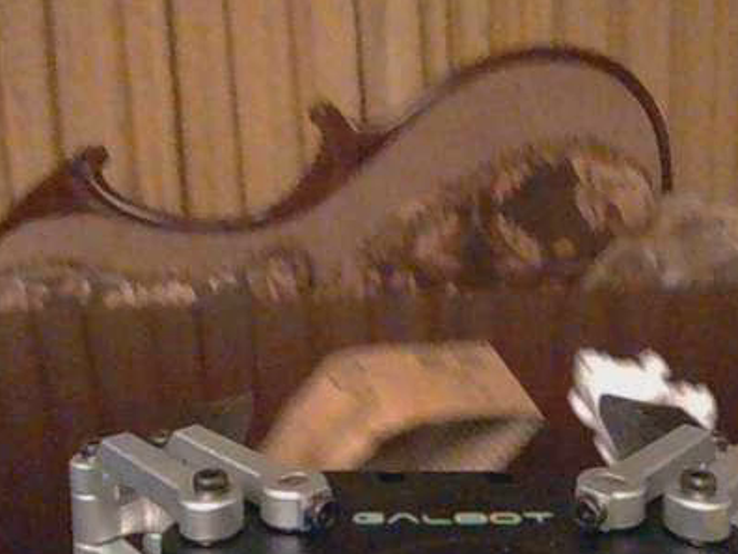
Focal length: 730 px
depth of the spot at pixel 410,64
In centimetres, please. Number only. 213.6
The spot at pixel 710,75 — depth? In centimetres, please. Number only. 215.0
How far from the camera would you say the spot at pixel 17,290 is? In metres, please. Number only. 1.496
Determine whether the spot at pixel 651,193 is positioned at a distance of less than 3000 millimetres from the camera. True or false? true
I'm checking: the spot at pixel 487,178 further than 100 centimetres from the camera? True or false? true
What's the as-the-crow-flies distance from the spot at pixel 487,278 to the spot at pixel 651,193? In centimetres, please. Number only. 37.9
